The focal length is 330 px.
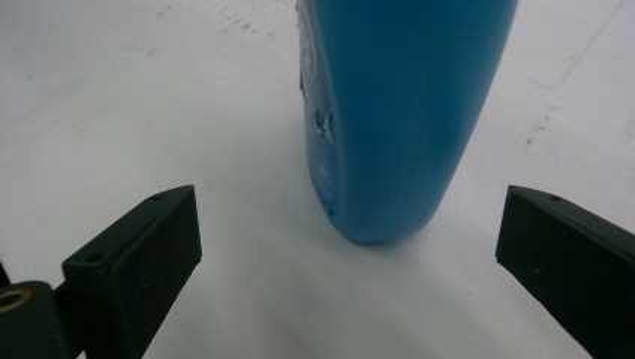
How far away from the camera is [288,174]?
15.6 centimetres

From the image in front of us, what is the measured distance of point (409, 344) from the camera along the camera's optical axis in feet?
0.364

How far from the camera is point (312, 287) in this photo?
124 millimetres

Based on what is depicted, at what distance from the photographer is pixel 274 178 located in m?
0.155

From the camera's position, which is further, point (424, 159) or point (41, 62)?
point (41, 62)

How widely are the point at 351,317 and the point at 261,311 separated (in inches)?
1.31

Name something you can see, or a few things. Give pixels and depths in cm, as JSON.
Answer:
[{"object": "bottle", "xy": [397, 112], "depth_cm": 7.3}]

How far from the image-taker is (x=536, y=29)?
0.680 ft

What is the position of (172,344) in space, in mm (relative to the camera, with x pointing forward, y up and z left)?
(116, -60, 52)

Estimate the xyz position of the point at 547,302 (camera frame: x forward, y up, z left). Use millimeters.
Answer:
(77, -30, -55)

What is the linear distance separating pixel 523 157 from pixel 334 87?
0.397ft

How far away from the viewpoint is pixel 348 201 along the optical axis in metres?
0.106

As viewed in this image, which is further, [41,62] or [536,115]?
[41,62]

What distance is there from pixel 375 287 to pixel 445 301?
0.084 ft

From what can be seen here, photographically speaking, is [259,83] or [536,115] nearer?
[536,115]

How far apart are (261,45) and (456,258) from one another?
177mm

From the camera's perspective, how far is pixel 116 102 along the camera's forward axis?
195 mm

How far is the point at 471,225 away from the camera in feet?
0.440
